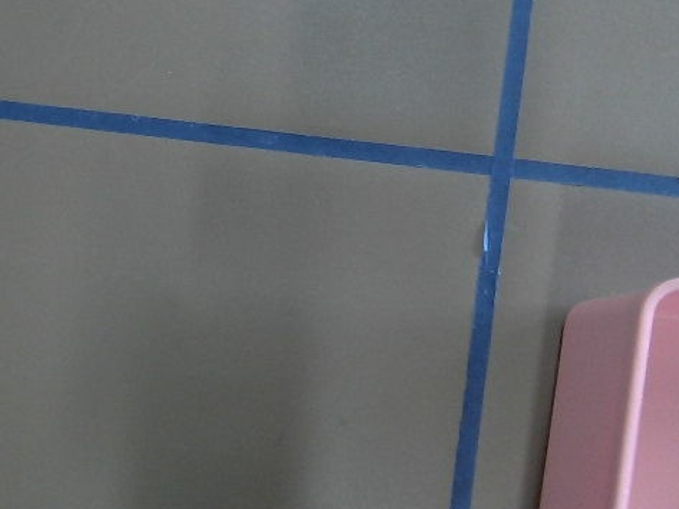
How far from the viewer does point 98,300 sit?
0.341 m

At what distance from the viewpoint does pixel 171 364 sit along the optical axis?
34.0 centimetres

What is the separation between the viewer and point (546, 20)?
1.145ft

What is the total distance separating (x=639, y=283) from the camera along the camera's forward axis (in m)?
0.344

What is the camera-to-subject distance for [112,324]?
1.118ft

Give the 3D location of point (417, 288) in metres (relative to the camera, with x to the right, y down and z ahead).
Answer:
(0.039, 0.018, 0.343)

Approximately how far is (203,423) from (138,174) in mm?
135

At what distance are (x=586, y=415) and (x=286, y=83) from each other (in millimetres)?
214

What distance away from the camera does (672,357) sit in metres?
0.340

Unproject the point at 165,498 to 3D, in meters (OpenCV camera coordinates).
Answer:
(-0.089, 0.125, 0.337)

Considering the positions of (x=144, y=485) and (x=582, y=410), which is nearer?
(x=582, y=410)

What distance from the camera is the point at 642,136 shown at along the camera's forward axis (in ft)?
1.138

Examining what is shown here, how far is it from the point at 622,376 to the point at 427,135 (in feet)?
0.508

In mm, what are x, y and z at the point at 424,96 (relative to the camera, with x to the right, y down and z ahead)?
(44, -82, 347)

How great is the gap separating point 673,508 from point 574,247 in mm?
137

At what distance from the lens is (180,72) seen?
1.137 feet

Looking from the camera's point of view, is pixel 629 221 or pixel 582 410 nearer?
pixel 582 410

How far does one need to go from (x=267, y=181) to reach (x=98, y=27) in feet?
0.405

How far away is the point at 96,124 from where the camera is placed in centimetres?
34.5

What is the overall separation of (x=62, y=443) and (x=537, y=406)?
0.244 metres
